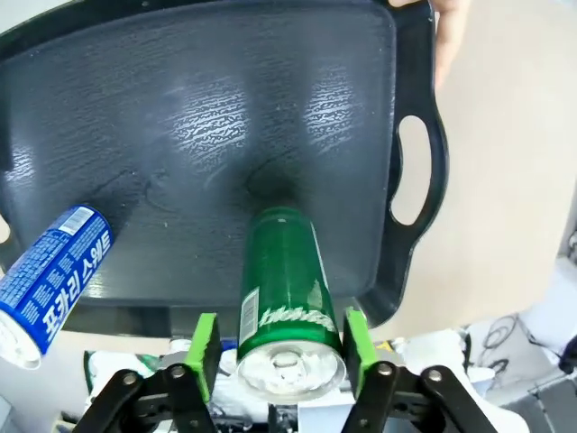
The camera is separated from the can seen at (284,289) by 15 centimetres.
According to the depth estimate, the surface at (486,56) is 34 centimetres from the camera.
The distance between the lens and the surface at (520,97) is 36 centimetres.
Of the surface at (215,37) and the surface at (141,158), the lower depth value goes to the surface at (215,37).
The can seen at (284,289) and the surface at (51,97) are 25 centimetres apart.
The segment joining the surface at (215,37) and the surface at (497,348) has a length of 263 centimetres.
